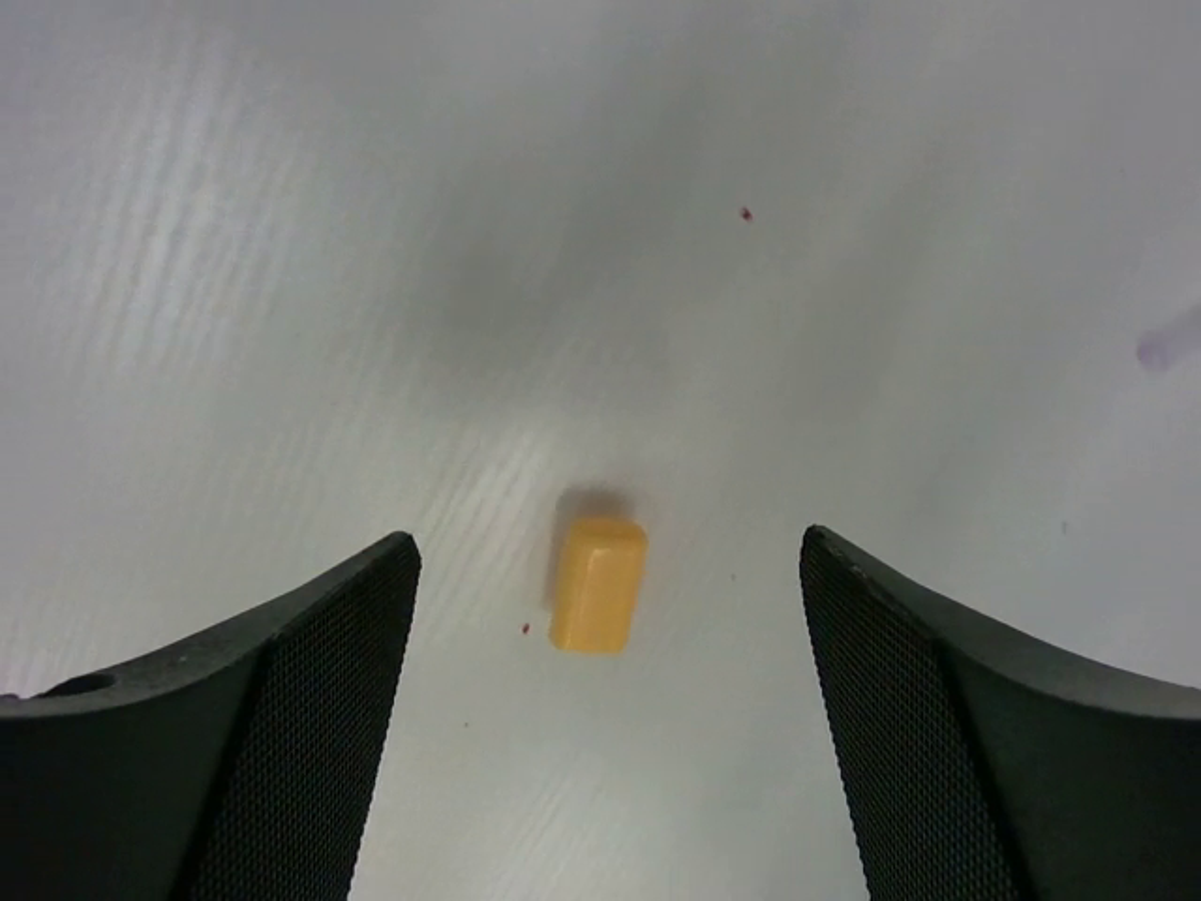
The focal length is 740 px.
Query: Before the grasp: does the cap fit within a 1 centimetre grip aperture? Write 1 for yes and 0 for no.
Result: 0
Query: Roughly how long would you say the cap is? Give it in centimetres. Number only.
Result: 4.0
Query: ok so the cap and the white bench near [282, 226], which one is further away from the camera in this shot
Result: cap
